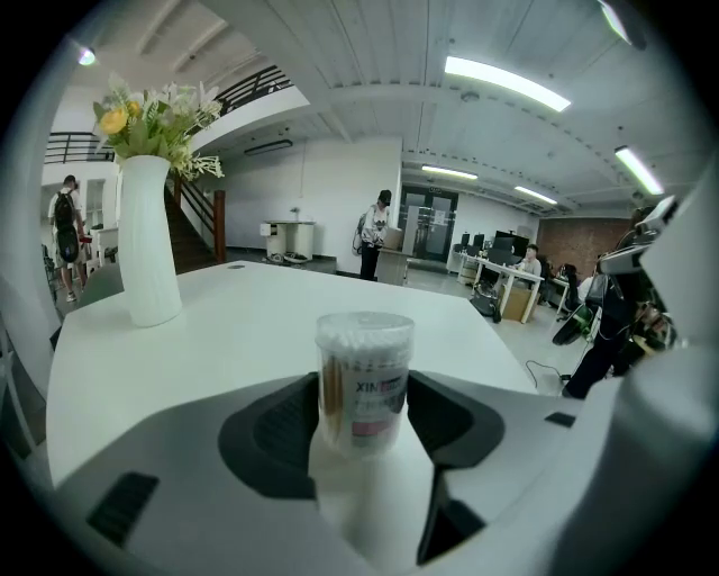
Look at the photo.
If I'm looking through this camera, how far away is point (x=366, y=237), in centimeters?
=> 248.7 centimeters
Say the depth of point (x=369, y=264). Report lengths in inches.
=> 104.7 inches
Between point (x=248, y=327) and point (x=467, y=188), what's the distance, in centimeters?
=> 556.4 centimeters
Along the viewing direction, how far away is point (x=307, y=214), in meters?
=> 3.271 meters
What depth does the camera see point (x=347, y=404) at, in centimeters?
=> 7.7 centimeters
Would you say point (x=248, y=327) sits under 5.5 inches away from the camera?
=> no
